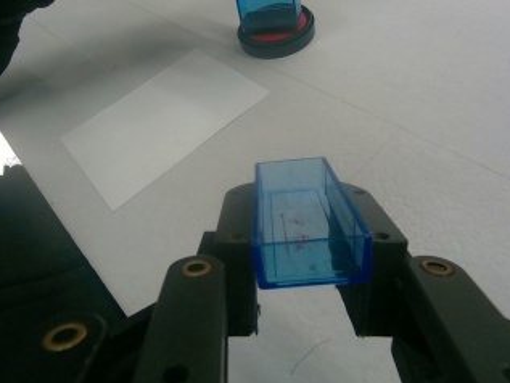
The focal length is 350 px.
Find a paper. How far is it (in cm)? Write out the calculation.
Pixel: (139, 137)
Edge pixels: (87, 174), (229, 68)
Size in the image = √((229 - 87)² + (174 - 68)²) = 177 px
Actual size ≈ 14.5 cm
Depth = focal length · actual size / size in the image = 350 · 14.5 / 177 = 28.7 cm
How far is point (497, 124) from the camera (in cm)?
21.6
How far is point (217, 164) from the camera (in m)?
0.243
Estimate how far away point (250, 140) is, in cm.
24.9
